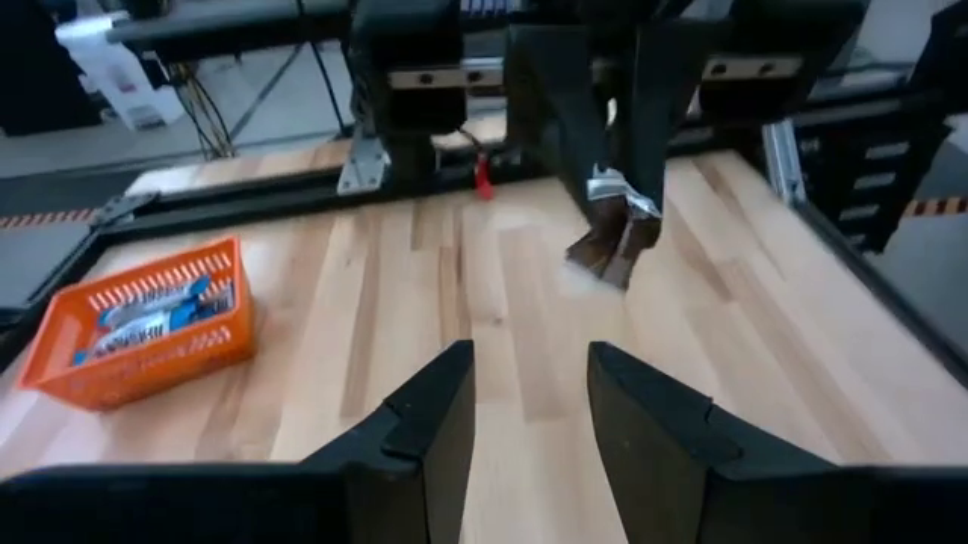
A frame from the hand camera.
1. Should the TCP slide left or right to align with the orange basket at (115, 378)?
left
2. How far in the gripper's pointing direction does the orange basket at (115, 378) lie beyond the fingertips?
0.213 metres
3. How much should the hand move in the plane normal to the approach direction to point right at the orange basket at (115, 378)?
left by 0.286 metres, down by 0.137 metres
